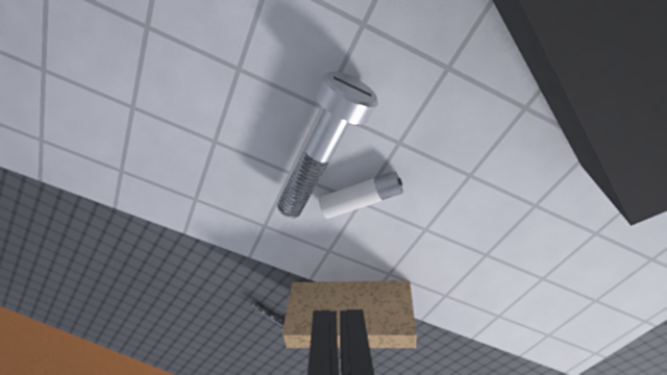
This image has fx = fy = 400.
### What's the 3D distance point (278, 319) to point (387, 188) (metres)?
0.159 metres.

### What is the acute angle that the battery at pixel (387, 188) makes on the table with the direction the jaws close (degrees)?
25 deg.

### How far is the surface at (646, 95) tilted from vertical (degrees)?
90 deg.

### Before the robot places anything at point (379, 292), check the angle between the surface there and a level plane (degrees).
90 deg.

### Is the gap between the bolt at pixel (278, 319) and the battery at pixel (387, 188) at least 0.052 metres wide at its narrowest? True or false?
True.

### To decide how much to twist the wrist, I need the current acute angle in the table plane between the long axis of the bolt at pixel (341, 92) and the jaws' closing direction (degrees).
64 deg.

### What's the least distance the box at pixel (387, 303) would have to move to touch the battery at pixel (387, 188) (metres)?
0.069 metres.

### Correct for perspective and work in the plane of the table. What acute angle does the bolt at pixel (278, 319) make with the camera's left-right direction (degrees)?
47 deg.

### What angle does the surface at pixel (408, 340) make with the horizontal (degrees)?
2 deg.

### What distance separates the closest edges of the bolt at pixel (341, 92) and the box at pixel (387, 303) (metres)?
0.077 metres.

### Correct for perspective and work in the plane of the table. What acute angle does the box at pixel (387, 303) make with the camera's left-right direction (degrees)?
5 deg.

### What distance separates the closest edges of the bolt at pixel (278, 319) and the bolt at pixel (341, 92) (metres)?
0.108 metres.

